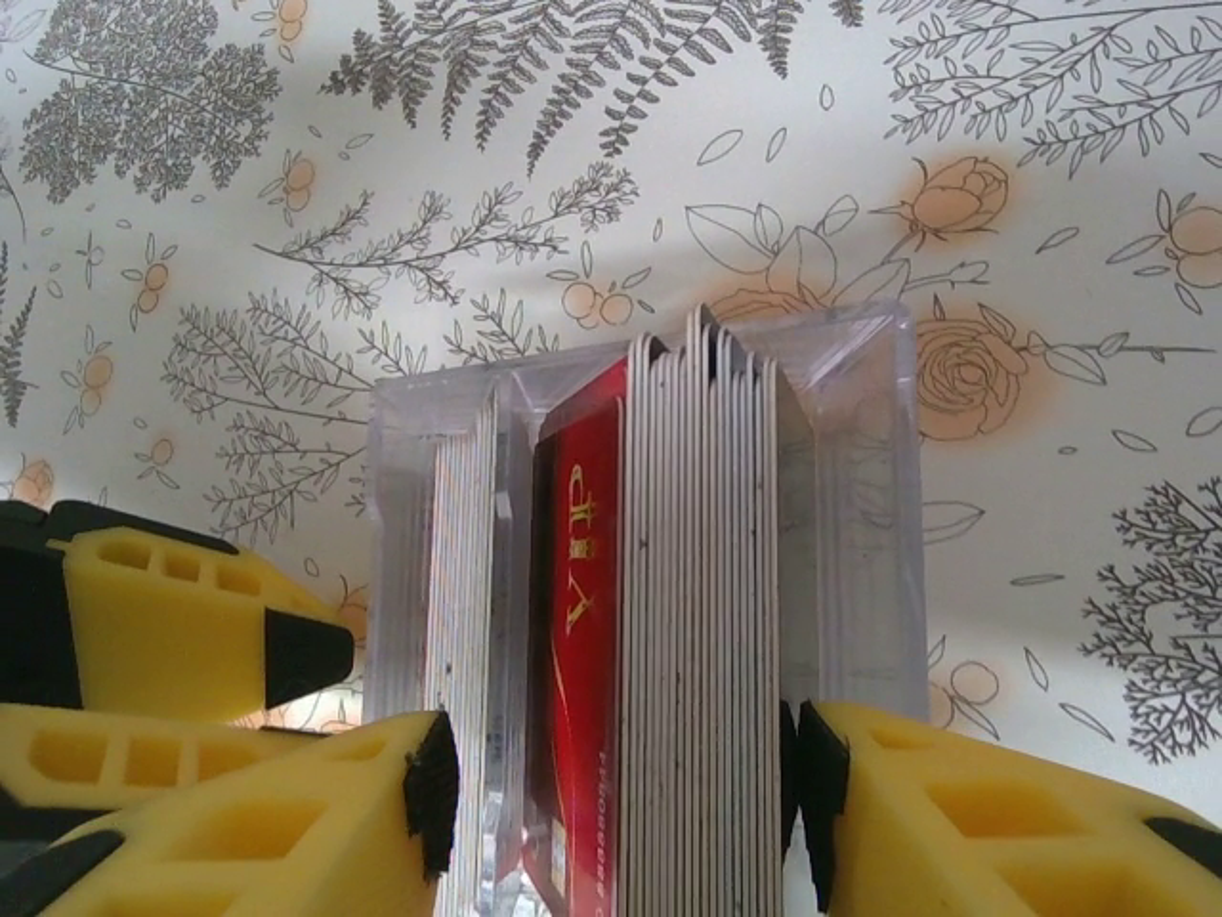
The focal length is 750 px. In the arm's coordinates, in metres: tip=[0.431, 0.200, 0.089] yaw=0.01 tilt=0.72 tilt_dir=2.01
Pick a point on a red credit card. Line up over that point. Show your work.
Red credit card: at (575, 868)
Going straight down, the gripper lands at: (634, 737)
Error right in the picture ≈ -0.012 m
Error up in the picture ≈ -0.019 m
Picture right, in the arm's axes = (cos(yaw), sin(yaw)) = (cos(0.01), sin(0.01)) = (1.000, 0.010)
Picture up, in the arm's axes = (-sin(yaw), cos(yaw)) = (-0.010, 1.000)
Move = error right × picture right + error up × picture up = -0.012 × (1.000, 0.010) + (-0.019) × (-0.010, 1.000) = (-0.012, -0.019) m
New position = tip + move = (0.431, 0.200) + (-0.012, -0.019) = (0.419, 0.181) m
Length of the move = √((-0.012)² + (-0.019)²) = 0.022 m
Already lined up (within 0.02 m)? 0.022 ≥ 0.02, so no
